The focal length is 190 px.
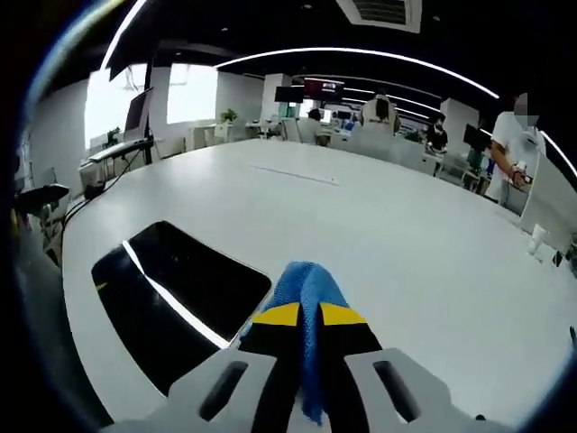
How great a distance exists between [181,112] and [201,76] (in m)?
1.259

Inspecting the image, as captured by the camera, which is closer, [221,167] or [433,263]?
[433,263]

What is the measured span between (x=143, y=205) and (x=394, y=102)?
21.718 feet

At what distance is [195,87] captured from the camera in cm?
366.4

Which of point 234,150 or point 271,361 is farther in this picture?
point 234,150

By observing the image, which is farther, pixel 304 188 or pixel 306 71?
pixel 306 71

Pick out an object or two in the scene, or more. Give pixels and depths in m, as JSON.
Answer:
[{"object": "blue cloth", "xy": [306, 289], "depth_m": 0.118}]

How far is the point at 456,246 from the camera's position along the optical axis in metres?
0.267

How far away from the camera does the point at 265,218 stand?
30.0 cm

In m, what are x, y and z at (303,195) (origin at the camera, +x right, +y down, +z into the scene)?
(0.007, -0.048, 0.395)

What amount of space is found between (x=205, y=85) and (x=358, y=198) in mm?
5819

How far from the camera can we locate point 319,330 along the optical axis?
0.087 m

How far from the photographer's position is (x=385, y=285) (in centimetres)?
19.2

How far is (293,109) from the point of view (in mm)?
3676

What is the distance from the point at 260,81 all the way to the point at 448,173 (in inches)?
257.80

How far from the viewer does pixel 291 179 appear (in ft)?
1.554

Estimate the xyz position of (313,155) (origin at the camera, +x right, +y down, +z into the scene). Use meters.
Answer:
(0.058, -0.272, 0.793)

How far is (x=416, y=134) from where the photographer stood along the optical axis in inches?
98.98
